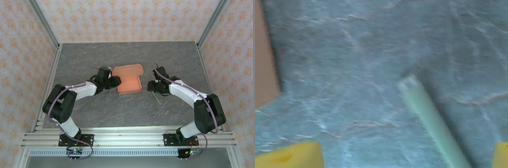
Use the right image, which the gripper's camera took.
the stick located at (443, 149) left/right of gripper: right
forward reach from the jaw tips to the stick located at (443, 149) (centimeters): 4.0
